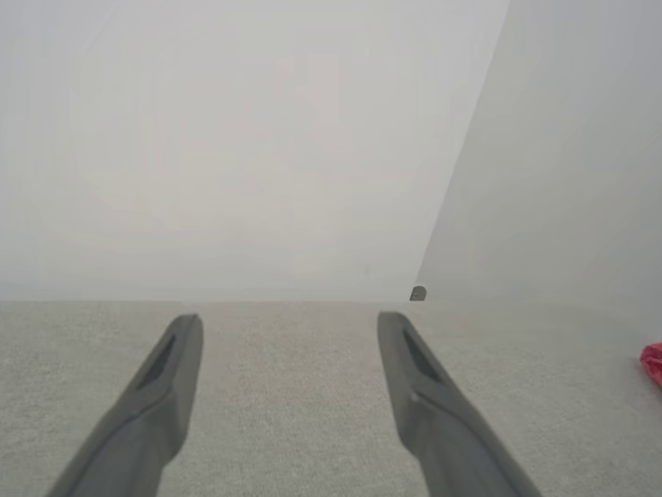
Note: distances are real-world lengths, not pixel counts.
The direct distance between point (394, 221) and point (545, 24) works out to 14.2 inches.
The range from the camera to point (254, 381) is 11.7 inches.
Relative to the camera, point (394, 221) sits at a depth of 26.9 inches.
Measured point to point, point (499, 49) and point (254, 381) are 23.4 inches apart.
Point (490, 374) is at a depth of 14.8 inches.
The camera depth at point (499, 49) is 25.7 inches.
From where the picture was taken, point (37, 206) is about 18.2 inches away.
